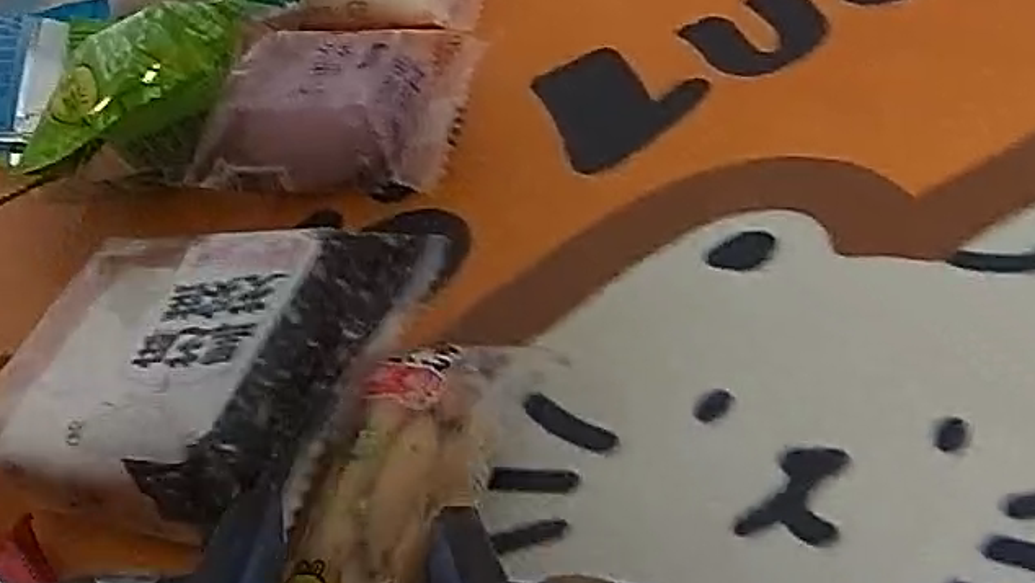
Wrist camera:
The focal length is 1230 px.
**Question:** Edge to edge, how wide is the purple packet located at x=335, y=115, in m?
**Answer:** 0.051 metres or so.

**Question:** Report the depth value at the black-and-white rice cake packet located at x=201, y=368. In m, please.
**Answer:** The camera is 0.166 metres from the black-and-white rice cake packet located at x=201, y=368.

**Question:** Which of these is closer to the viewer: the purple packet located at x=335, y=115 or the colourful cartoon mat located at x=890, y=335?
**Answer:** The colourful cartoon mat, it seems.

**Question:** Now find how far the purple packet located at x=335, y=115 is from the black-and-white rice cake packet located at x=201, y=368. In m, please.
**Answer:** Somewhere around 0.090 metres.

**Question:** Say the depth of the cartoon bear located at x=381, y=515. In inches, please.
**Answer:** 5.5 inches from the camera.

